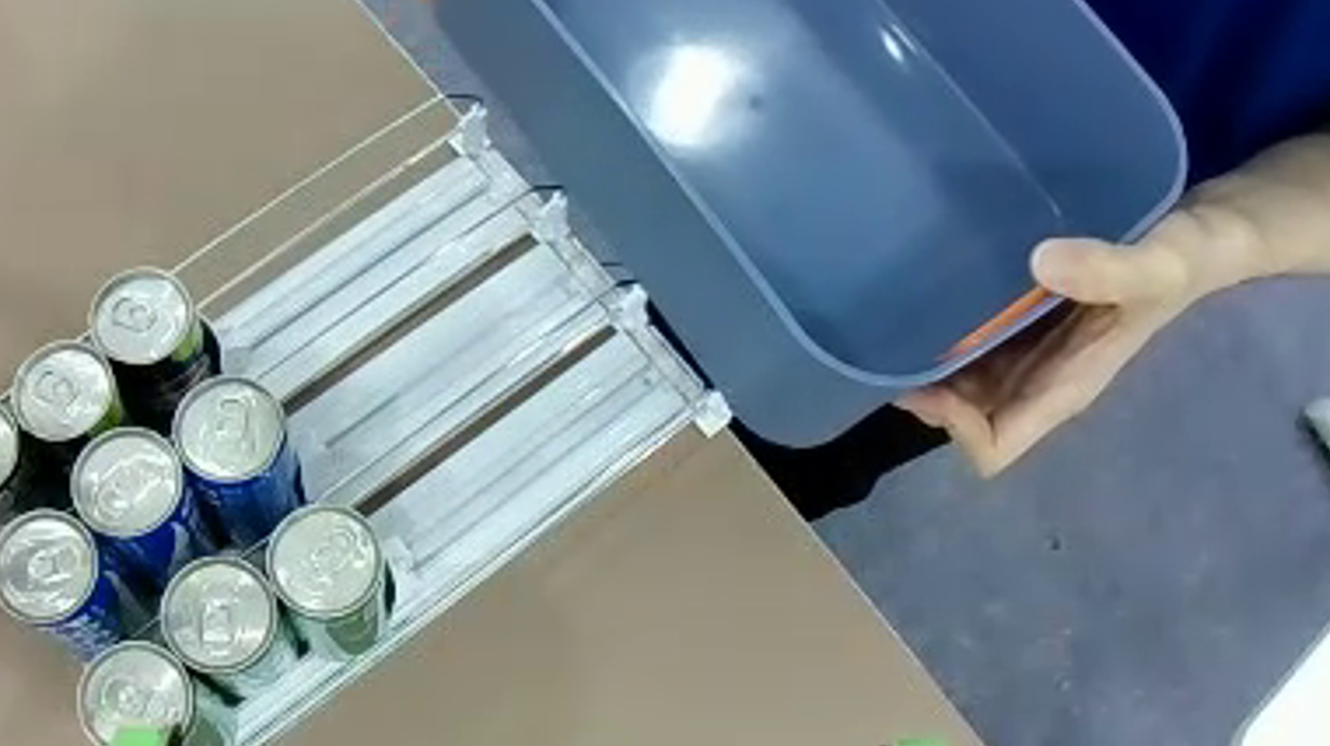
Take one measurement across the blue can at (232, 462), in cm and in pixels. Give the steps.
Actual size: about 4.8 cm
Endpoints: (192, 479), (289, 439)
Size in pixels = sqrt((289 - 192)^2 + (479 - 439)^2) = 105 px
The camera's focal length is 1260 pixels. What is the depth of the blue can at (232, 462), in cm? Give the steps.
Depth = focal length * actual size / size in pixels = 1260 * 4.8 / 105 = 57.6 cm
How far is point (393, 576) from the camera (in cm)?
68.2
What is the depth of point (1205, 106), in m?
0.534
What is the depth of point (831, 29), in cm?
56.6
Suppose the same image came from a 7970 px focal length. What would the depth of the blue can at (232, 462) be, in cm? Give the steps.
Depth = focal length * actual size / size in pixels = 7970 * 4.8 / 105 = 364.3 cm
